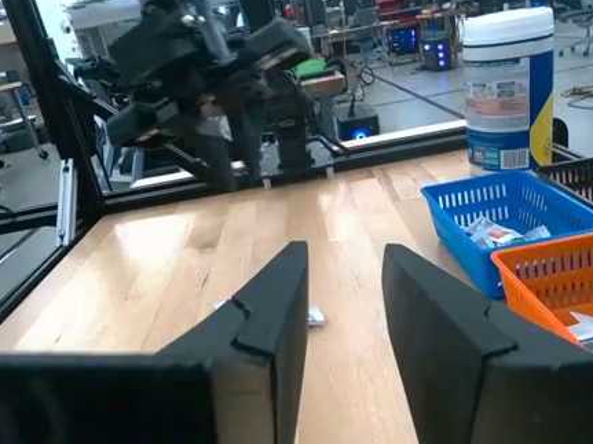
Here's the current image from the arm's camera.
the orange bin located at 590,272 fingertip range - 0.340m
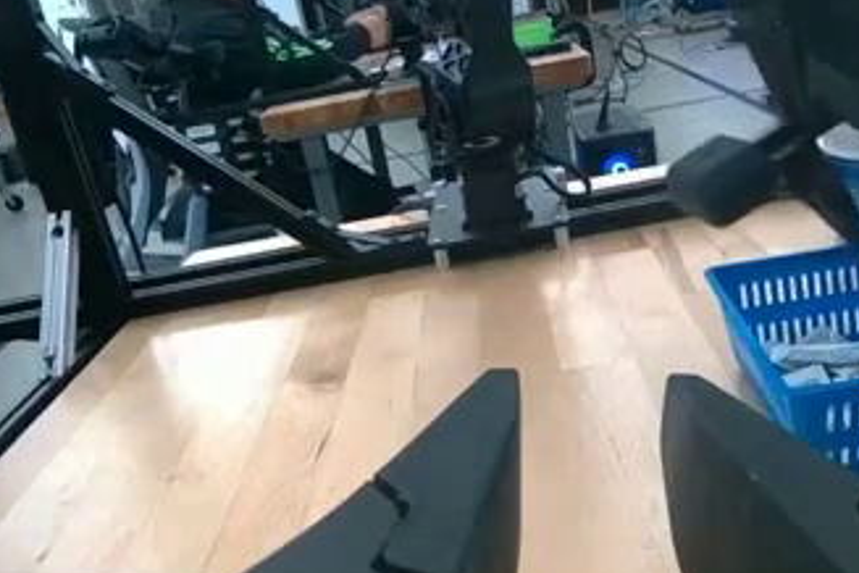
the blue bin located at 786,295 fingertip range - 0.425m
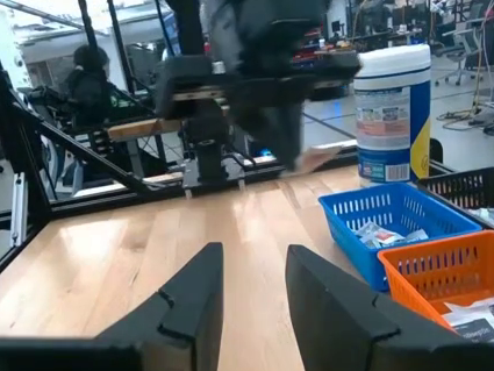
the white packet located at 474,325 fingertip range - 0.292m
